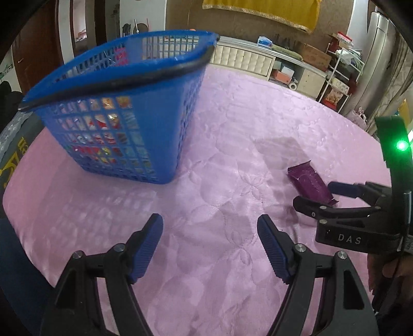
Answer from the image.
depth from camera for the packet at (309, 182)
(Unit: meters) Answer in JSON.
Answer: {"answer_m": 0.175}
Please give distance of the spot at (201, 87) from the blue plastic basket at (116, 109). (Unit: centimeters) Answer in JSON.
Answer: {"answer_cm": 26.7}
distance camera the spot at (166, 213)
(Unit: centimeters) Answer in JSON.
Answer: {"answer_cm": 14.2}
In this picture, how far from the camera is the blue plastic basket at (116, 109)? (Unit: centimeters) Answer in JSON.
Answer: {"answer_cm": 7.3}
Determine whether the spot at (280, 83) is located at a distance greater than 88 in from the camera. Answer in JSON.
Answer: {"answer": false}
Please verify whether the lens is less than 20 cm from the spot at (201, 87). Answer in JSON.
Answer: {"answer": false}
